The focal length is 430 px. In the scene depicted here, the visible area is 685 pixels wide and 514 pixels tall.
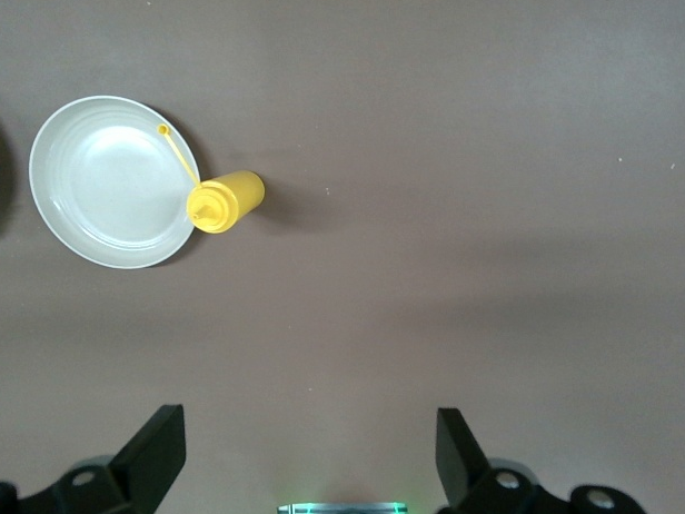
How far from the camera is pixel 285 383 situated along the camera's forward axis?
591 mm

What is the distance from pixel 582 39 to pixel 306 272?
41.6 centimetres

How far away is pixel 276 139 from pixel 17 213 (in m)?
0.340

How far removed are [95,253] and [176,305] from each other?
116mm

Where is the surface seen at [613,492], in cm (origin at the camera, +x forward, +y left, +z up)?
(9.6, -6.2, -5.3)

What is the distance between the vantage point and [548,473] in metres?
0.628

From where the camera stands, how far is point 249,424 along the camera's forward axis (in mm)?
609

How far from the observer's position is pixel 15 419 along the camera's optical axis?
60.8 cm

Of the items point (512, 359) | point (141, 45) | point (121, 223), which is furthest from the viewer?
point (512, 359)

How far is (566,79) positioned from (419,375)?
40.7 centimetres

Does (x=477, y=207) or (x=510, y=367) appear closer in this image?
(x=477, y=207)

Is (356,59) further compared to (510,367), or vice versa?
(510,367)

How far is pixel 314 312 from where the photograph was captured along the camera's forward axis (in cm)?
56.4

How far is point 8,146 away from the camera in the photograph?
0.512 meters

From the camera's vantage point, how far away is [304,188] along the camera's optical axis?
52.2 centimetres

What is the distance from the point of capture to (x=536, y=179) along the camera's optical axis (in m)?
0.518

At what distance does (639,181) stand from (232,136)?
494 millimetres

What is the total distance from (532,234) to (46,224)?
60.9 centimetres

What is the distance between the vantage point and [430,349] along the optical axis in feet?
1.892

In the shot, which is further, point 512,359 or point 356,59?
point 512,359

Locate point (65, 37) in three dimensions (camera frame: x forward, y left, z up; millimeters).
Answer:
(482, 312, 247)

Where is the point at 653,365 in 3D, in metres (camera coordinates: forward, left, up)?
(0.582, -0.426, -0.149)

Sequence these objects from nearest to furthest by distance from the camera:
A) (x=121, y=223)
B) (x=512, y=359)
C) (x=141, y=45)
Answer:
(x=141, y=45), (x=121, y=223), (x=512, y=359)
